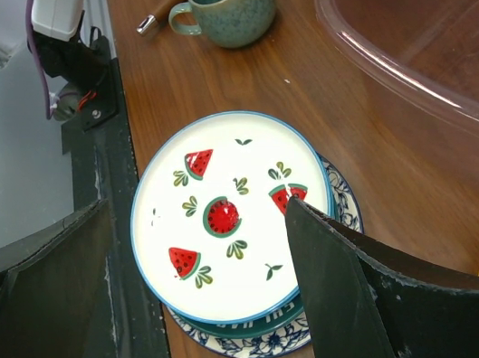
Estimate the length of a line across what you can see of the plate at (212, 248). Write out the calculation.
Real size: about 20.3 cm
Edges: (183, 314), (272, 117)
Size in the image = sqrt((272 - 183)^2 + (314 - 117)^2) = 216 px
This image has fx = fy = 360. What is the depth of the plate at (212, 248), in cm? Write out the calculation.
Distance from the camera = focal length * real size / size in the image = 360 * 20.3 / 216 = 33.8 cm
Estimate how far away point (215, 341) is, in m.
0.32
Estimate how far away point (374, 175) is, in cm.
33.8
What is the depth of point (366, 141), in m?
0.35
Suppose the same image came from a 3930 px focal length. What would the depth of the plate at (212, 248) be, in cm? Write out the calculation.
Distance from the camera = focal length * real size / size in the image = 3930 * 20.3 / 216 = 369.3 cm
